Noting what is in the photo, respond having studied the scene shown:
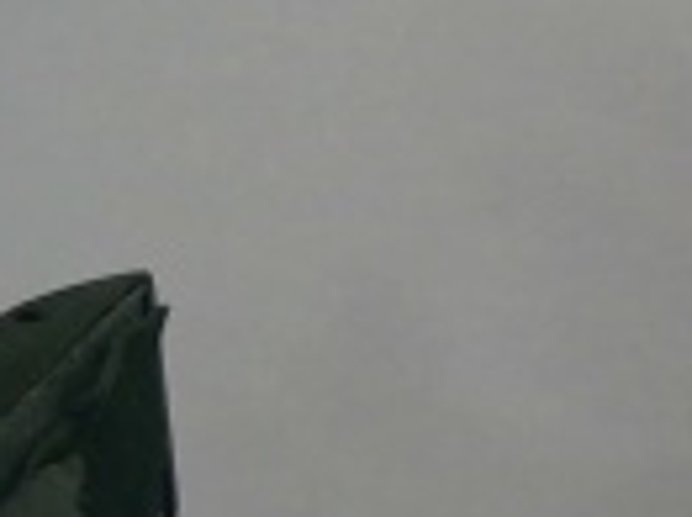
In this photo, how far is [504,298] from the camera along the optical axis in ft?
0.541

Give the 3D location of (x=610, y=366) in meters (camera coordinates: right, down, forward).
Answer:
(0.036, 0.015, 0.154)

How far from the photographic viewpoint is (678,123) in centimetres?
17.5

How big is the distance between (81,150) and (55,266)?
0.023 m

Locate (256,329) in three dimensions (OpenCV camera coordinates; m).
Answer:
(-0.012, 0.010, 0.172)

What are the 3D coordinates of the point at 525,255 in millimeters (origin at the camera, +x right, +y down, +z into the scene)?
(27, 0, 168)

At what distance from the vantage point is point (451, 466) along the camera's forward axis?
5.98 inches

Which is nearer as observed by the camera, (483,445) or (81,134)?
(483,445)

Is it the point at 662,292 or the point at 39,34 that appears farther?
the point at 39,34

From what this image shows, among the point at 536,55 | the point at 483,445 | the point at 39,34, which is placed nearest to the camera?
the point at 483,445

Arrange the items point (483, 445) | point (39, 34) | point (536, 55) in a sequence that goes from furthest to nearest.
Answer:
point (39, 34), point (536, 55), point (483, 445)

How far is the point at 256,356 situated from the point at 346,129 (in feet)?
0.141

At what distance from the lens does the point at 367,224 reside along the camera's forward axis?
7.01 inches

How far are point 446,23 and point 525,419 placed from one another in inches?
3.06

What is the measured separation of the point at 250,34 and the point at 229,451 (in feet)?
0.264

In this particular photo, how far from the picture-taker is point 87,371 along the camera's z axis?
85 mm

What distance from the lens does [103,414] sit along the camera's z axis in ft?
0.282

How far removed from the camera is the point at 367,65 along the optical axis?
197mm

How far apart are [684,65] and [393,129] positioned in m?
0.048

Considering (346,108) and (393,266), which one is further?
(346,108)

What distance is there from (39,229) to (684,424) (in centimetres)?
10.6

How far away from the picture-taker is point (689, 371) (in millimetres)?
151

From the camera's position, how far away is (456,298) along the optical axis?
16.7 centimetres
